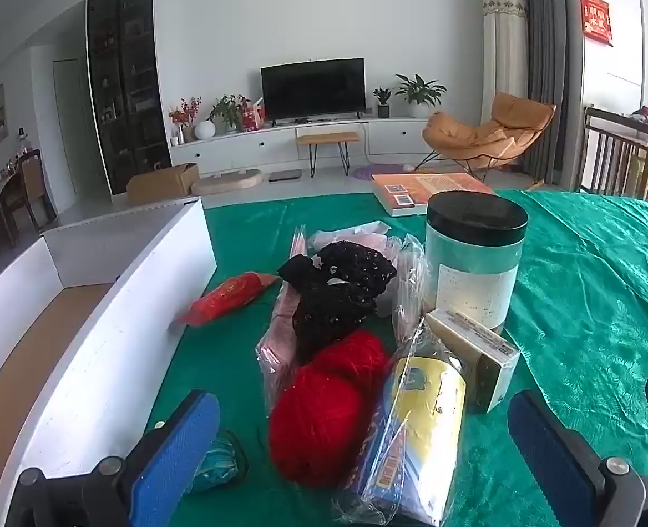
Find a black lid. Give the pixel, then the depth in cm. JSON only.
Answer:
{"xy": [477, 218], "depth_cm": 28.6}

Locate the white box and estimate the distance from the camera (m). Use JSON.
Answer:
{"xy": [96, 356], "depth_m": 0.215}

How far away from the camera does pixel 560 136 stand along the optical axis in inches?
90.86

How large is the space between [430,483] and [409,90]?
132.21 inches

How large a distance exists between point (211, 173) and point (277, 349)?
329.2 centimetres

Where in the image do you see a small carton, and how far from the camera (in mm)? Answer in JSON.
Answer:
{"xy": [478, 356], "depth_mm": 235}

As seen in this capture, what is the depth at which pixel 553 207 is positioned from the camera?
0.624m

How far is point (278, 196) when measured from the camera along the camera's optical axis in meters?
2.609

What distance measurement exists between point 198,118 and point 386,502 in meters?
3.641

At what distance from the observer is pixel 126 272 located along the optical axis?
28.8 centimetres

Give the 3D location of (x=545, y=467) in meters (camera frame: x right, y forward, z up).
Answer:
(0.059, 0.066, -0.054)

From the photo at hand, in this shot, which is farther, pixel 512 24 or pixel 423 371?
pixel 512 24

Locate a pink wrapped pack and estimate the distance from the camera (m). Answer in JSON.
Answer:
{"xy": [277, 345], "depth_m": 0.285}

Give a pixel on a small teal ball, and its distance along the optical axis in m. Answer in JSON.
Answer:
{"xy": [215, 461], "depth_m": 0.207}

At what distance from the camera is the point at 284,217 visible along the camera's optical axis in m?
0.646

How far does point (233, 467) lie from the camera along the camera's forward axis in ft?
0.688

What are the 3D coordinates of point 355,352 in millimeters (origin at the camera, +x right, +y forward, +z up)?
(22, 246, -65)

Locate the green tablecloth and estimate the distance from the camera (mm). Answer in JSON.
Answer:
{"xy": [606, 300], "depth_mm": 344}

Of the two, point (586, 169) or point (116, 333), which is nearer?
point (116, 333)

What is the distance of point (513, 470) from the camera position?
0.644ft

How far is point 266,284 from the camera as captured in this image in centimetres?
43.6

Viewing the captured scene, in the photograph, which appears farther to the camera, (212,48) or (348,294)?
(212,48)

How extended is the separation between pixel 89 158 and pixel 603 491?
4.888 m
